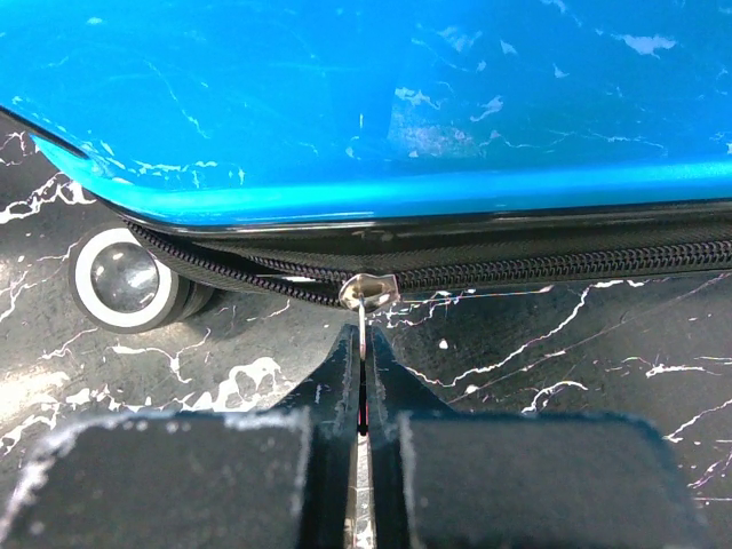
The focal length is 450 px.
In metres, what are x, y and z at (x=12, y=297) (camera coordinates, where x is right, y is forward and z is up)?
(-0.217, 0.268, -0.011)

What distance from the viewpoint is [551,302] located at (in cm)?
23.4

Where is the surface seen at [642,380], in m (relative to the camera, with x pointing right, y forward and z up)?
(0.137, 0.224, -0.051)

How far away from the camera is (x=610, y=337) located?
22.9 cm

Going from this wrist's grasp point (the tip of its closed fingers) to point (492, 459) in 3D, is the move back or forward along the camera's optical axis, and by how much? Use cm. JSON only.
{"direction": "back", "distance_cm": 11.7}

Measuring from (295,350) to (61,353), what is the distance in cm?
14.2

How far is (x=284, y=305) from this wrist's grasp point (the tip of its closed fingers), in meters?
0.11

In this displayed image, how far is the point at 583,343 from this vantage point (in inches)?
9.04

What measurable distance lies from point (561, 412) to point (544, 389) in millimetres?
14

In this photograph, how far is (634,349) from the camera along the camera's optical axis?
0.744 feet

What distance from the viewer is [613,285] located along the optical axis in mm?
231

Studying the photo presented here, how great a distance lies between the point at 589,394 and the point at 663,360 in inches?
1.61

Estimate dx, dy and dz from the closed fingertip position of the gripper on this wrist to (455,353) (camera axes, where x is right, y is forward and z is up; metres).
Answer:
(0.047, 0.087, -0.020)

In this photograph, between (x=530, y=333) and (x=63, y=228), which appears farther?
(x=63, y=228)

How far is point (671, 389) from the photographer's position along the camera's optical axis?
22.2 centimetres

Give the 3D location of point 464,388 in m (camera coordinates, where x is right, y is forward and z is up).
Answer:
(0.049, 0.233, -0.057)

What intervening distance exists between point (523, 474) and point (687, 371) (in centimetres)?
24.4

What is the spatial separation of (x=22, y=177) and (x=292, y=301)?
0.19m

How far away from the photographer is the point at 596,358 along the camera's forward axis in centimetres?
22.8

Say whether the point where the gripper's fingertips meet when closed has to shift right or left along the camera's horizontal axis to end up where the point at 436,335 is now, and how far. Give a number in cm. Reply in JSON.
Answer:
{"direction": "right", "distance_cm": 3.7}

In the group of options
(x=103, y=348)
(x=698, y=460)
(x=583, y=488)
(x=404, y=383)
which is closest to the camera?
(x=583, y=488)

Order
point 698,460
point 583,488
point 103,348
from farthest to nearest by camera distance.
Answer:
point 103,348 > point 698,460 > point 583,488

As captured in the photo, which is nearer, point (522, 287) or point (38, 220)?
point (522, 287)

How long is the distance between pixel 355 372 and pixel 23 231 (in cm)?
27.6

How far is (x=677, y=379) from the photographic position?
0.22 m

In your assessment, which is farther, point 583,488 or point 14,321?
point 14,321

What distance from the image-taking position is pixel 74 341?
26.0 cm
